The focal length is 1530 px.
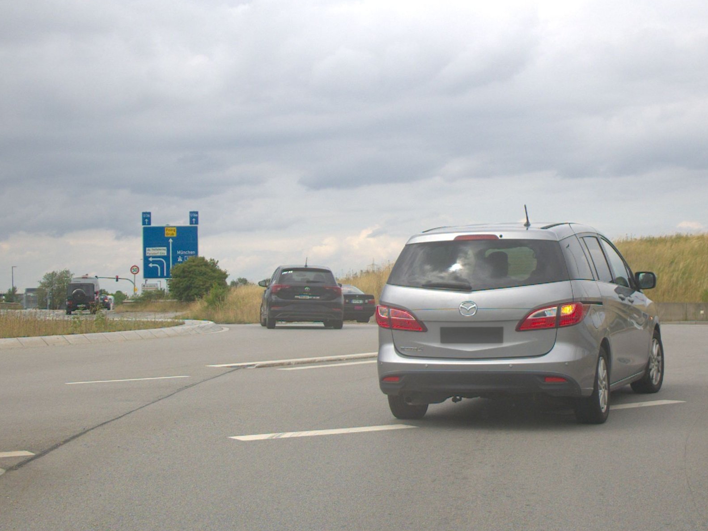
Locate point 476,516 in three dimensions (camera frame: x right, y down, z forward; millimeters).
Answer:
(658, 1338, 8238)

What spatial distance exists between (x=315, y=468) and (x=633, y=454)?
2193mm

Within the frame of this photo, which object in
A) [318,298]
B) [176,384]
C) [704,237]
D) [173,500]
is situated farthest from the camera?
[704,237]

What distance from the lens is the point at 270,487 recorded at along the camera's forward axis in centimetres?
914

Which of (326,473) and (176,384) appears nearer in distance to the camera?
(326,473)

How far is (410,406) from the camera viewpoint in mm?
11758

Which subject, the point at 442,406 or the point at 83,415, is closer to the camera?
the point at 442,406

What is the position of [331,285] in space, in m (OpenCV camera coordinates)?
(-0.48, 0.43, 33.33)

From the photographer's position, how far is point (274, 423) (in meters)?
12.2

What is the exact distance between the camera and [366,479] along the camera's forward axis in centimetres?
957

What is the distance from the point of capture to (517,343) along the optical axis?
11295mm

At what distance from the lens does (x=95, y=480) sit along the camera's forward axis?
9.44 metres

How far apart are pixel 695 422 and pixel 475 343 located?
211cm

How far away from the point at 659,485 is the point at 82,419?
5.38 metres

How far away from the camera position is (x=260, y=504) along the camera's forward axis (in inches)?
339

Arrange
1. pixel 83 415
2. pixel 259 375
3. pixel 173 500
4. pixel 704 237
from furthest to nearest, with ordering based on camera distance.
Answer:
1. pixel 704 237
2. pixel 259 375
3. pixel 83 415
4. pixel 173 500

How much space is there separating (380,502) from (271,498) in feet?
2.04

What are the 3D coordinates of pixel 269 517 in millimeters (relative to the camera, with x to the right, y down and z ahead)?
(-460, 1359, 8313)

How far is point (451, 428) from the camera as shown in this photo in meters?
12.0

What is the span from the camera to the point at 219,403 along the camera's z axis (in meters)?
14.1

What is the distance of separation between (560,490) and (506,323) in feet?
7.64

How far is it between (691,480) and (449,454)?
1797mm

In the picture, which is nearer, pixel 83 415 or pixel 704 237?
pixel 83 415
